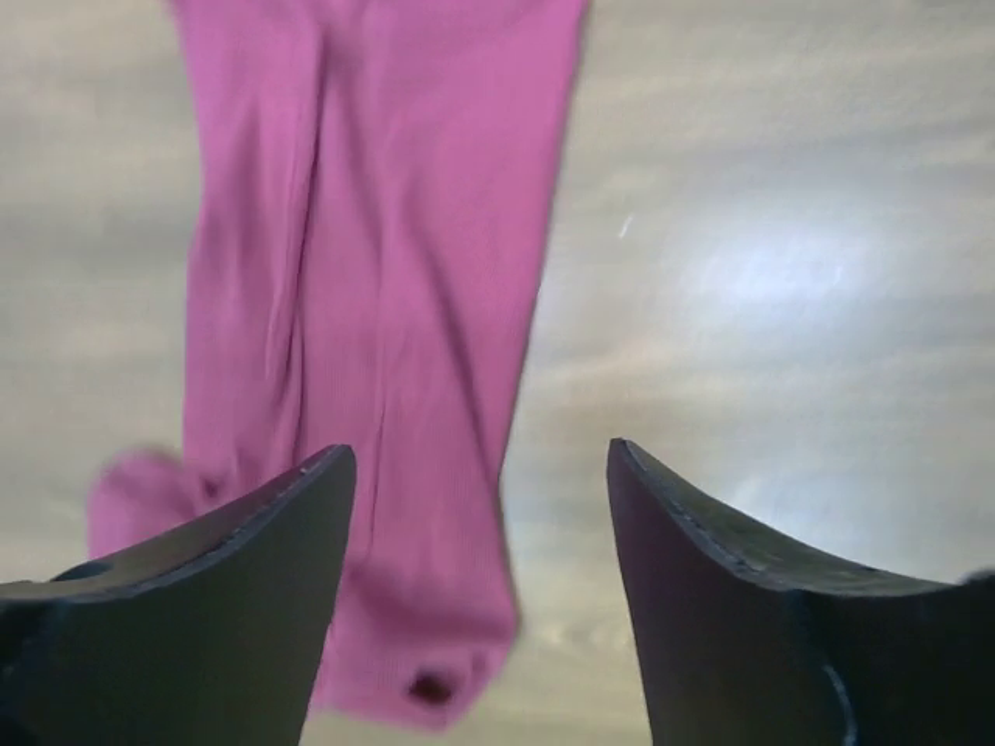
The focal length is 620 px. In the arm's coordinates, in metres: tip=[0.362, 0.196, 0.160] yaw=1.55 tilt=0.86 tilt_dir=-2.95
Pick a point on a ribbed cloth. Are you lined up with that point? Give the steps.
Ribbed cloth: pixel (381, 135)
Where the gripper would land if lowered straight down: (559, 409)
Error right in the image ≈ -0.080 m
Error up in the image ≈ 0.125 m
Image right, in the arm's axes = (cos(yaw), sin(yaw)) = (cos(1.55), sin(1.55)) = (0.021, 1.000)
Image up, in the arm's axes = (-sin(yaw), cos(yaw)) = (-1.000, 0.021)
Move = error right · image right + error up · image up = -0.080 · (0.021, 1.000) + 0.125 · (-1.000, 0.021) = (-0.127, -0.077) m
Target = tip + move = (0.362, 0.196) + (-0.127, -0.077) = (0.235, 0.119) m
Distance to move = √((-0.127)² + (-0.077)²) = 0.149 m
Lined up (within 0.02 m)? 0.149 ≥ 0.02, so no
